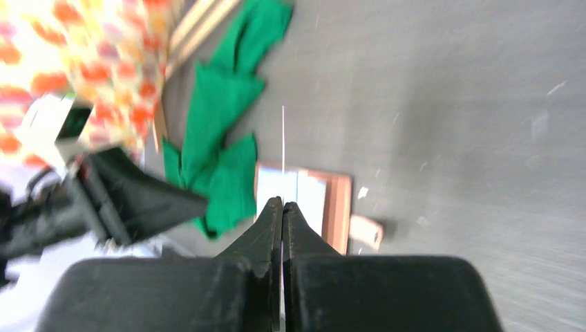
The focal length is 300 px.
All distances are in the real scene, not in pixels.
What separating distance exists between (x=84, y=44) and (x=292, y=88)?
0.30m

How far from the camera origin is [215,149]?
0.45 m

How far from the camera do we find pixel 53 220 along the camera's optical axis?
0.28 m

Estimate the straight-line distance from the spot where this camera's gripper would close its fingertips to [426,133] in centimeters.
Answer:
17.0

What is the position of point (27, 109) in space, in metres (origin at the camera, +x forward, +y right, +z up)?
(0.402, -0.357, 0.082)

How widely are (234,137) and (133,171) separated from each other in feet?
0.58

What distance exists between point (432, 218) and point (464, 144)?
6.9 cm

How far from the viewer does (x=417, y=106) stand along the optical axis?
26.1cm

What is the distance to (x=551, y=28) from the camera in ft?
0.65

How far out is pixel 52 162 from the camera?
0.28 m

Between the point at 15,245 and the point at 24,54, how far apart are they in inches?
9.67

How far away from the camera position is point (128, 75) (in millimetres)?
462

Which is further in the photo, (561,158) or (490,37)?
(490,37)

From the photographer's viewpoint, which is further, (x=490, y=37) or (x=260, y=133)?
(x=260, y=133)

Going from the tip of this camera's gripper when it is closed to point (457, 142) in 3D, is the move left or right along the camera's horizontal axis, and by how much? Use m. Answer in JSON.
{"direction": "right", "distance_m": 0.140}

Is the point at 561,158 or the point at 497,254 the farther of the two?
the point at 497,254

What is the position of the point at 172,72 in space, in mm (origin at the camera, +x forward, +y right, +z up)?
(557, -219, 181)

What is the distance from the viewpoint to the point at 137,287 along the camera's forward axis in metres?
0.03

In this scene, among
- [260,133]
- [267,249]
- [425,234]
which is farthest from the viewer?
[260,133]

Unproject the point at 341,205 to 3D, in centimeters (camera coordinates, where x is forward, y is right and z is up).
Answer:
(32.0, 5.5, -3.8)

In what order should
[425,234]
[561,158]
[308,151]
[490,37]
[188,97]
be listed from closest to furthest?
[561,158] → [490,37] → [425,234] → [308,151] → [188,97]

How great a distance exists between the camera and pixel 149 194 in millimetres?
300

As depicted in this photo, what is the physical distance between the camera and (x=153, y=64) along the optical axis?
48.3 cm

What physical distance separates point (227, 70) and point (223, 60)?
17 mm

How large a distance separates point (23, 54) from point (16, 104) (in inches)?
2.70

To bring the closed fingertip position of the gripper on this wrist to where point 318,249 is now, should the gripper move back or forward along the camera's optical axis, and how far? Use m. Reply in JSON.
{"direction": "back", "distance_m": 0.066}

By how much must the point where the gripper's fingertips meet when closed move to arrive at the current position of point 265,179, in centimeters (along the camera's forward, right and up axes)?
(24.5, -2.9, 0.5)
